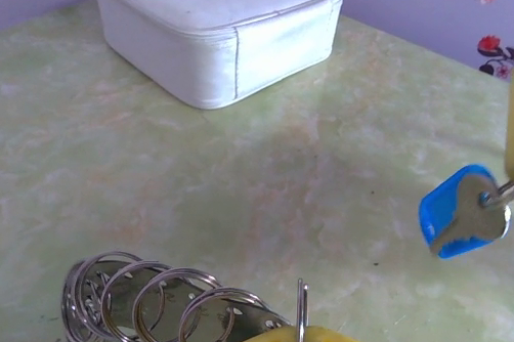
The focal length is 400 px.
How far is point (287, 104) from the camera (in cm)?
48.3
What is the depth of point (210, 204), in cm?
36.6
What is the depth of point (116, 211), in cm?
34.5
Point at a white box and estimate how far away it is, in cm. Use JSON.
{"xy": [216, 26], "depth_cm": 39.8}
